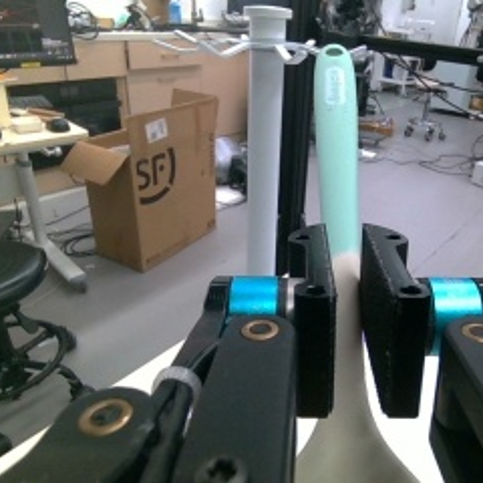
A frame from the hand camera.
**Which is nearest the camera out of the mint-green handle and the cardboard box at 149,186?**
The mint-green handle.

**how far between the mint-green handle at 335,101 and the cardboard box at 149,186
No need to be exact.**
69 inches.

